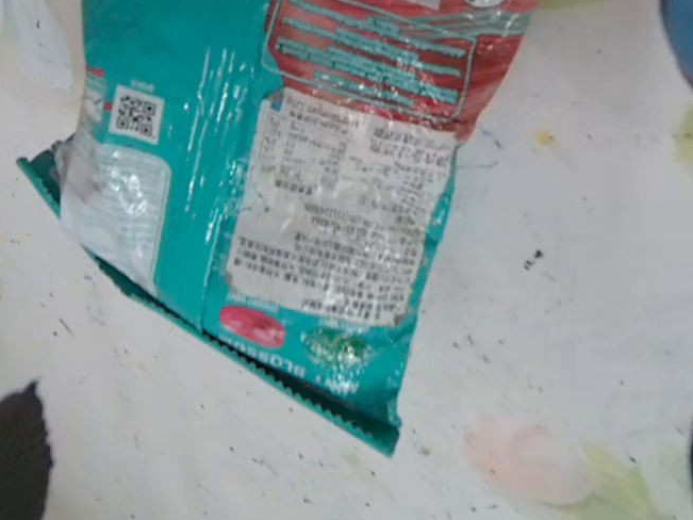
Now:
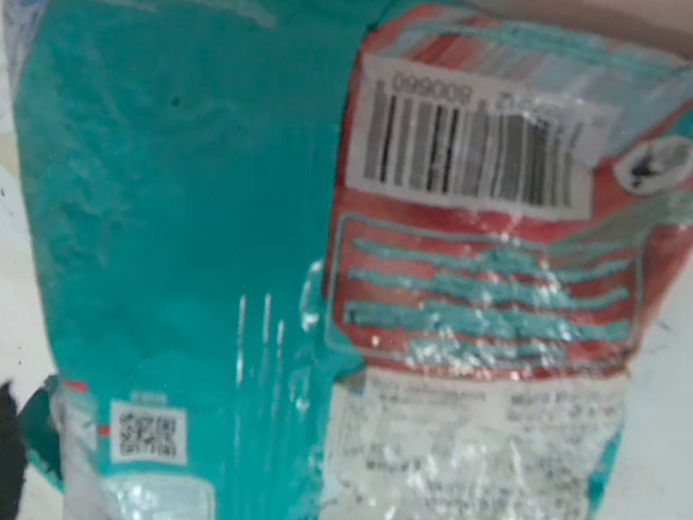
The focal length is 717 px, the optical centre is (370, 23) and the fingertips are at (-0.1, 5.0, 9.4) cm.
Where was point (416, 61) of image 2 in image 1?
out of view
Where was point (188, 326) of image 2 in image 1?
[176, 37]
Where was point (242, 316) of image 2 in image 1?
[211, 38]
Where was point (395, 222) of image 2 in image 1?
out of view
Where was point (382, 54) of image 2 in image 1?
out of view
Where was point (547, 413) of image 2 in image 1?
[398, 151]
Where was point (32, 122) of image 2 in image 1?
out of view
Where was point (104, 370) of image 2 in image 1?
[117, 62]
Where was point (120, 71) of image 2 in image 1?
out of view
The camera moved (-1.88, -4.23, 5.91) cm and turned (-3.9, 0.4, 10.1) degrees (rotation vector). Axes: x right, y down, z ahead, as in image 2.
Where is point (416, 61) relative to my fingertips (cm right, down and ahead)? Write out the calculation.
Same point in image 1: out of view, so can't triangulate
Depth by eye ≈ 10.0 cm
Right of the camera = (x − centre x) × depth ÷ focal length = (416 − 370) × 10.0 ÷ 717 = 0.6 cm
Down from the camera = (y − centre y) × depth ÷ focal length = (61 − 23) × 10.0 ÷ 717 = 0.5 cm
Offset = (right, down, depth) − fingertips = (0.6, 0.5, 10.0) − (-0.1, 5.0, 9.4) = (0.7, -4.5, 0.6) cm
Between the fingers? no
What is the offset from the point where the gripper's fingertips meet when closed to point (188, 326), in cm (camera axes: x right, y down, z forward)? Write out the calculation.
Same point in image 1: (176, 37)
Lens distortion: small
Without the rotation = (176, 37) rotated by (3.9, -0.4, -10.1) degrees = (172, 23)
Disparity in y = 23 − 326 = -303 px
Pixels from centre = 23 − 23 = 0 px
Depth = (focal length × move down − pixels from centre × move ahead) ÷ disparity = (717 × (-4.23) − 0 × 5.91) ÷ (-303) = (-3032.91 − 0) ÷ (-303) = -3032.91 ÷ (-303) = 10.0 cm
Right of the camera ≈ -2.5 cm
Down from the camera ≈ 3.9 cm
Offset = (right, down, depth) − fingertips = (-2.5, 3.9, 10.0) − (-0.1, 5.0, 9.4) = (-2.4, -1.1, 0.6) cm
Between the fingers? maybe
